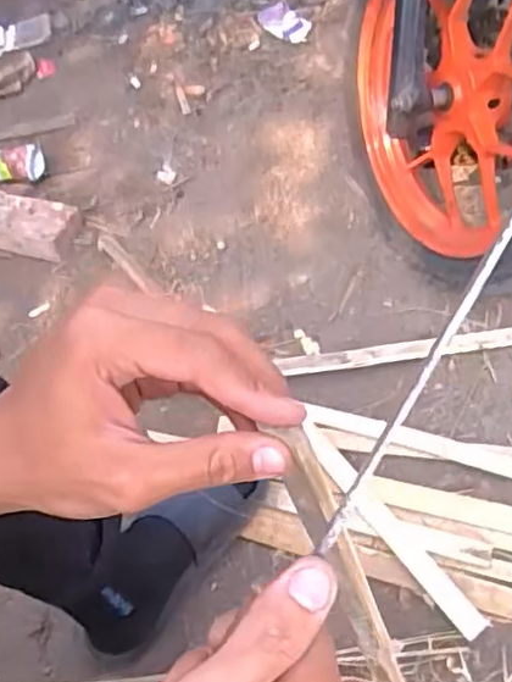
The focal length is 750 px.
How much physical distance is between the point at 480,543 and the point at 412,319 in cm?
33.0

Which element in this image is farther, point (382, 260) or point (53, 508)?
point (382, 260)

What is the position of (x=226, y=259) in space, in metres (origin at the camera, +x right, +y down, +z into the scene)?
(-0.044, -0.124, 1.153)

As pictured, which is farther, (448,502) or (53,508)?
(448,502)

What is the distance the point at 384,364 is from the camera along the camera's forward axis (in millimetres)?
950

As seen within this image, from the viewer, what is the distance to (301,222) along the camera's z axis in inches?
45.25

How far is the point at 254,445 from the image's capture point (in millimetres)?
289

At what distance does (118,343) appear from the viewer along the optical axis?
0.281 metres

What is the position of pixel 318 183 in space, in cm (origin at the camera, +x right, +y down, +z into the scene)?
(9.9, -24.3, 116.1)

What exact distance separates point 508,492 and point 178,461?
0.648 m

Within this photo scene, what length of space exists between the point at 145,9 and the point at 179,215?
0.562 m

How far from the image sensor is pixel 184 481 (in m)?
0.287

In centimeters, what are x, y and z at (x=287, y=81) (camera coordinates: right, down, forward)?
(5.7, -45.7, 133.2)

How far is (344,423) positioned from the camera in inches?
35.75

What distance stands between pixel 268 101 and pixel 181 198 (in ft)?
0.863

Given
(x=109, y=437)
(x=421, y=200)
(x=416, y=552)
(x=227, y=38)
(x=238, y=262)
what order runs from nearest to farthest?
1. (x=109, y=437)
2. (x=416, y=552)
3. (x=421, y=200)
4. (x=238, y=262)
5. (x=227, y=38)

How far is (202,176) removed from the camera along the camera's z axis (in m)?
1.215

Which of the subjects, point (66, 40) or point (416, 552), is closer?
point (416, 552)

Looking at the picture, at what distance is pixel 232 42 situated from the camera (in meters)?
1.411

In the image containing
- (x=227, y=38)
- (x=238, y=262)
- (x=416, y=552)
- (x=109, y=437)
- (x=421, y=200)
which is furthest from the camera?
(x=227, y=38)

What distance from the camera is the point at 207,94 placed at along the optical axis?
1305 mm

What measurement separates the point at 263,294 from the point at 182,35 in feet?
1.955

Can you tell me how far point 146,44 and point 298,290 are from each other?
66.8cm
